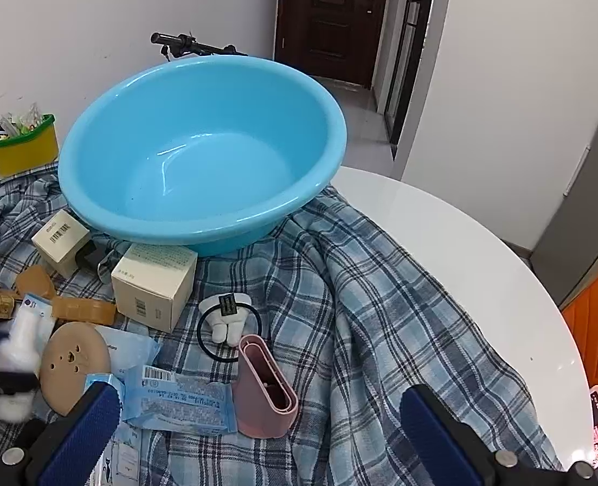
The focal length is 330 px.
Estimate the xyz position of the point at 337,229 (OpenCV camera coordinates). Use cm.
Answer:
(4.3, -1.5, 37.1)

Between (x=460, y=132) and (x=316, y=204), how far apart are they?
1.328 m

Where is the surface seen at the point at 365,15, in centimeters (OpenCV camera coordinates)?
(84.0, -262.9, 313.1)

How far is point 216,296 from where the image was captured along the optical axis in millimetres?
288

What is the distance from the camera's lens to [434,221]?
48.5 centimetres

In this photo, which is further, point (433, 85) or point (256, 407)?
point (433, 85)

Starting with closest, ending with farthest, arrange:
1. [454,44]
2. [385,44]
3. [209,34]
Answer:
[454,44], [209,34], [385,44]

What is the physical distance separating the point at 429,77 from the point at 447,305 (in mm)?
1358

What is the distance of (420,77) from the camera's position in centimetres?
144.6

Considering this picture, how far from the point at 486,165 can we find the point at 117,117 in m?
1.634

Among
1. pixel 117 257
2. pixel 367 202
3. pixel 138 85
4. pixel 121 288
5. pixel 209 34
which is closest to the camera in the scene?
pixel 121 288

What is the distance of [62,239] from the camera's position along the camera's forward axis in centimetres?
28.6

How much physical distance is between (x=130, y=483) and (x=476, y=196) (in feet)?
6.034

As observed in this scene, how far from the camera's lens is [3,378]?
0.135 m

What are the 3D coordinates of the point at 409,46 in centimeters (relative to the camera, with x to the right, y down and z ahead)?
(88.7, -153.1, 216.1)

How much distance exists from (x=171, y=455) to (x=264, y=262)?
200 mm

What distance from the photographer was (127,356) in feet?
0.759

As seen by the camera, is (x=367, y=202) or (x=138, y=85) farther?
(x=367, y=202)

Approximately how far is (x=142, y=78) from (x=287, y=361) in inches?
15.25

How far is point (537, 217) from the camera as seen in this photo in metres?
1.552

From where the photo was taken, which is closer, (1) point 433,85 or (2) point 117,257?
(2) point 117,257

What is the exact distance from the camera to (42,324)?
0.768 feet

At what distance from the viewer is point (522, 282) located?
41.9 centimetres
